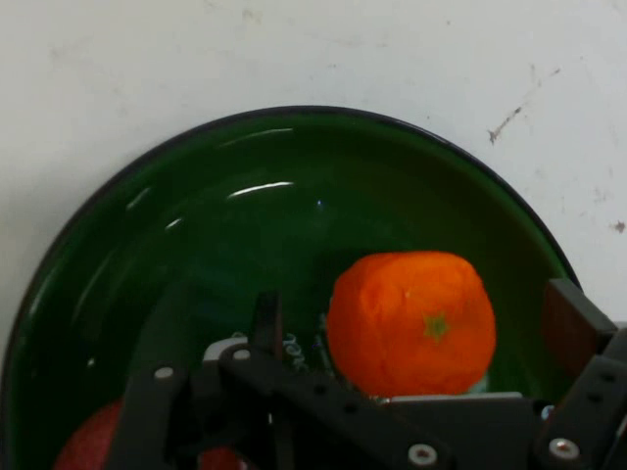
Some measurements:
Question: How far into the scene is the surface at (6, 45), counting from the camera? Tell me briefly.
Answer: 22.8 cm, roughly.

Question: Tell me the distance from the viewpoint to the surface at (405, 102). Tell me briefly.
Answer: Maybe 25.4 cm.

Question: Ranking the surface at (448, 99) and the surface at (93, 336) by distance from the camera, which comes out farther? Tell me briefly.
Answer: That would be the surface at (448, 99).

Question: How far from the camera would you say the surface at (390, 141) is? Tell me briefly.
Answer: Roughly 23.5 cm from the viewpoint.

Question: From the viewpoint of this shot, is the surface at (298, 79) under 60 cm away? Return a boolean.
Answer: True

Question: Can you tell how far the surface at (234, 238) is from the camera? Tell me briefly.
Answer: Approximately 23.1 cm.

